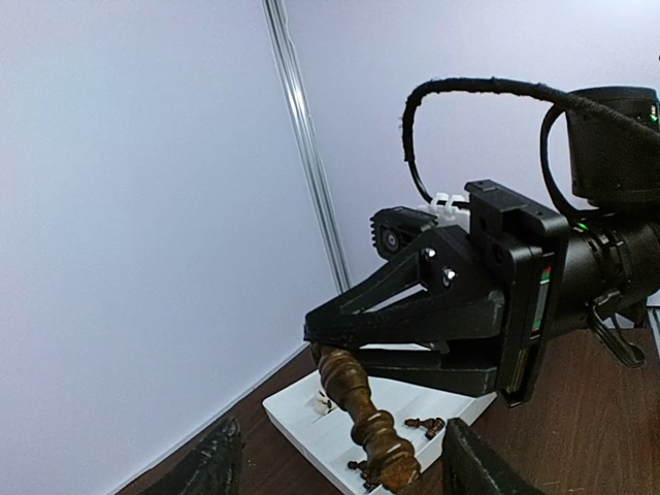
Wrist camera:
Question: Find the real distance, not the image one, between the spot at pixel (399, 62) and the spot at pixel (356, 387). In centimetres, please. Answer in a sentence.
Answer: The spot at pixel (356, 387) lies at a distance from the spot at pixel (399, 62) of about 68.6 centimetres.

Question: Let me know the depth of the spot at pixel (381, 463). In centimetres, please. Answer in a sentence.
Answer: The depth of the spot at pixel (381, 463) is 8.9 centimetres.

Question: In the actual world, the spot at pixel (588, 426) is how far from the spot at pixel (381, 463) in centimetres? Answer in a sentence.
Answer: In the real scene, the spot at pixel (588, 426) and the spot at pixel (381, 463) are separated by 43.3 centimetres, point to point.

